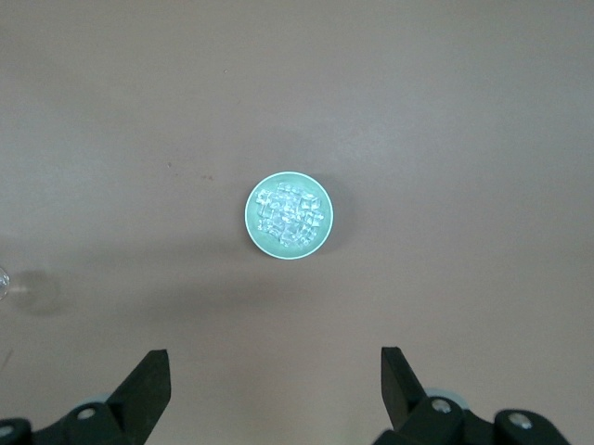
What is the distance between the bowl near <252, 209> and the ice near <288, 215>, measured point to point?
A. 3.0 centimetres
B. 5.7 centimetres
B
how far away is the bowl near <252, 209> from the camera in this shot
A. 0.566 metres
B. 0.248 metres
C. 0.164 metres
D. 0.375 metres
A
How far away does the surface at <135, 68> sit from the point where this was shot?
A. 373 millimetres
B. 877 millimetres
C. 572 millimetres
C
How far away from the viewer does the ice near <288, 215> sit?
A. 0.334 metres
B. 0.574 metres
B
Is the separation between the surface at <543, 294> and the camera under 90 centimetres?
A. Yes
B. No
A
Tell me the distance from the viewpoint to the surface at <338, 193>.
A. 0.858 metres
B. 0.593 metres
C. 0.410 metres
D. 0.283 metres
B
